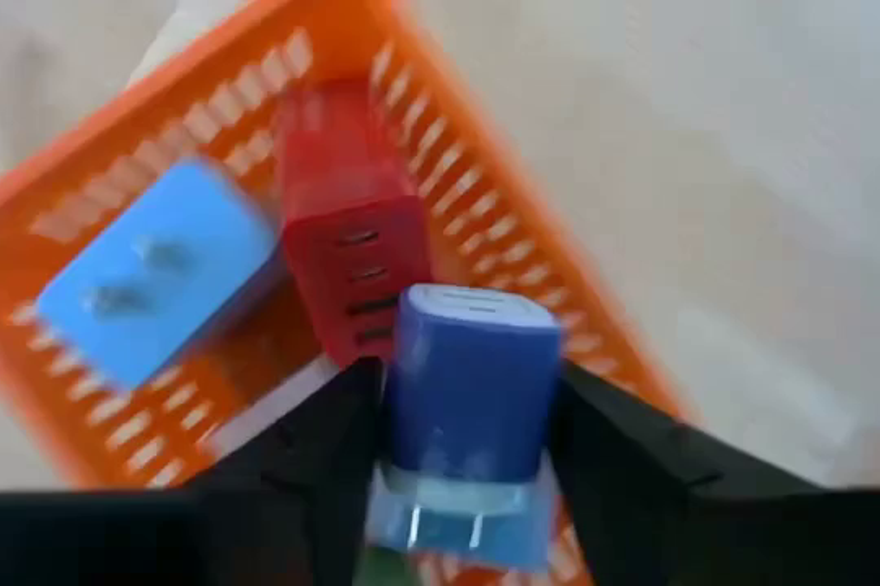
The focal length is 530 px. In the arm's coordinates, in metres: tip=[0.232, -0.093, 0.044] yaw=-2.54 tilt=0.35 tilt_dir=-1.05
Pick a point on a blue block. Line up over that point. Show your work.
Blue block: at (470, 391)
Where the gripper would land: (467, 381)
Error right in the picture ≈ -0.002 m
Error up in the picture ≈ 0.002 m
Picture right, in the arm's axes = (cos(yaw), sin(yaw)) = (cos(-2.54), sin(-2.54)) = (-0.824, -0.566)
Picture up, in the arm's axes = (-sin(yaw), cos(yaw)) = (0.566, -0.824)
Move = error right * picture right + error up * picture up = -0.002 * (-0.824, -0.566) + 0.002 * (0.566, -0.824) = (0.003, -0.001) m
Goal = tip + move = (0.232, -0.093) + (0.003, -0.001) = (0.235, -0.094) m
Distance to move = sqrt(0.003^2 + (-0.001)^2) = 0.003 m
Lined up already (within 0.02 m)? 0.003 < 0.02, so yes
